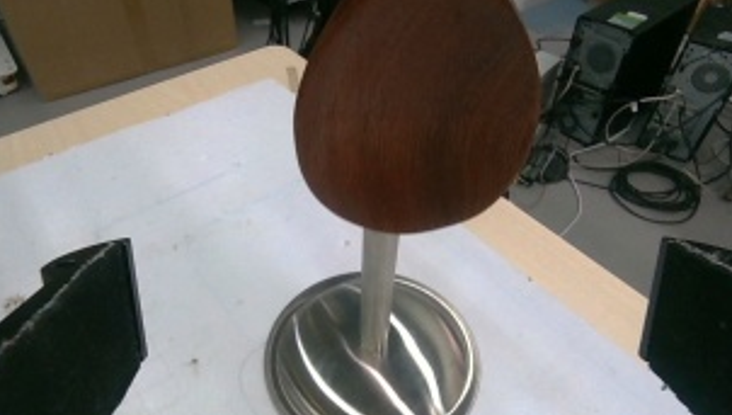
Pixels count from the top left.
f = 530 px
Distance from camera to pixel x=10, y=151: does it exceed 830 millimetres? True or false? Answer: false
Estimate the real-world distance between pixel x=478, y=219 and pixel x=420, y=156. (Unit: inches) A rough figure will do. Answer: roughly 12 inches
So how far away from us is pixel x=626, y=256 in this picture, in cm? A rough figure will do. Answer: roughly 132 centimetres
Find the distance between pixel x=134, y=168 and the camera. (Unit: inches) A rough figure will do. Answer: roughly 20 inches
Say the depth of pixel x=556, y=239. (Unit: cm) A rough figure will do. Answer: roughly 46 centimetres
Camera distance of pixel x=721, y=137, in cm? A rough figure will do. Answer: roughly 168 centimetres
